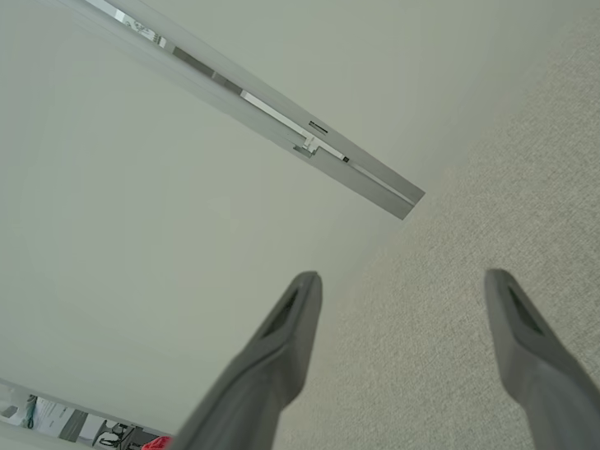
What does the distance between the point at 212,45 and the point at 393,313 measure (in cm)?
55.4

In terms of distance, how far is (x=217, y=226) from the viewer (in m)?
0.876

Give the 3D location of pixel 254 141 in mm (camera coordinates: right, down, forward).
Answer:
(-77, -150, 776)

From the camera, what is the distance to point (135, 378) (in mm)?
1144

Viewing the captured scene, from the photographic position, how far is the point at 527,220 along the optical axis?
249mm

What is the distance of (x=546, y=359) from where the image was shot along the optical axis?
69 millimetres

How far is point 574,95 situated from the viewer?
0.895 feet

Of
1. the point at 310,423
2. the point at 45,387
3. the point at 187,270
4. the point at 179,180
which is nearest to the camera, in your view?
the point at 310,423

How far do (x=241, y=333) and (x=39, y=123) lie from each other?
0.574 m

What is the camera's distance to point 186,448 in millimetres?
65

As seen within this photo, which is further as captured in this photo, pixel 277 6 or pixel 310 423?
pixel 277 6

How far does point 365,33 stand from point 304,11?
97mm

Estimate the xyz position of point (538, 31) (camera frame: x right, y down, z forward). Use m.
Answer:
(0.376, -0.312, 0.600)

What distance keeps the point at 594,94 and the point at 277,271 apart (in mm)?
730

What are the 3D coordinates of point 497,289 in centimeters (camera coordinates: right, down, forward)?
(4.7, 1.5, 9.0)

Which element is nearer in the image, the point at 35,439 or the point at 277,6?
the point at 277,6

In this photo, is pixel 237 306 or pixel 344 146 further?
pixel 237 306

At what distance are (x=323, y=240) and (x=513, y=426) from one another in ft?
2.223

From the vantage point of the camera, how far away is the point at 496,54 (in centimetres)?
62.9

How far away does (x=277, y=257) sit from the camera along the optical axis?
0.892 m

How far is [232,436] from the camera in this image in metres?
0.067

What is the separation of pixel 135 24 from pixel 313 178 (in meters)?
0.372

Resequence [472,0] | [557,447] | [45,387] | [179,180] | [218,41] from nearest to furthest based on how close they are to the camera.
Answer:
[557,447] → [472,0] → [218,41] → [179,180] → [45,387]
